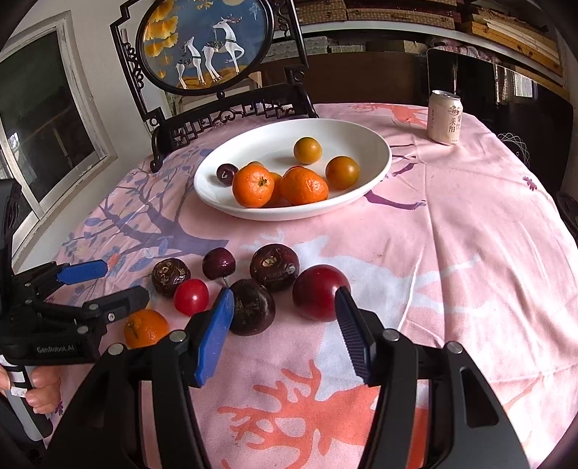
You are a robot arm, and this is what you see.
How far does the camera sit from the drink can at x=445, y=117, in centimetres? It's about 27.0 centimetres away.
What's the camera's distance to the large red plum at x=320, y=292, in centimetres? Depth: 13.7 centimetres.
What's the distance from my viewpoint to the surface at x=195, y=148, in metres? It's 0.461 metres away.
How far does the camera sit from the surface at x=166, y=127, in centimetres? About 44.2 centimetres.
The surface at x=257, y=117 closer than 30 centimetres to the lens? no
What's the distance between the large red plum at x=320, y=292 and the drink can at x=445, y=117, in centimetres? 35.4 centimetres
